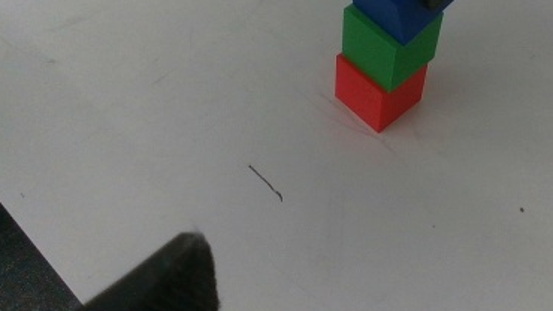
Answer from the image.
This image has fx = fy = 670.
Question: Along the viewing direction, how far away is the green cube at <389, 60>, in metres? Round it.
Answer: 0.46

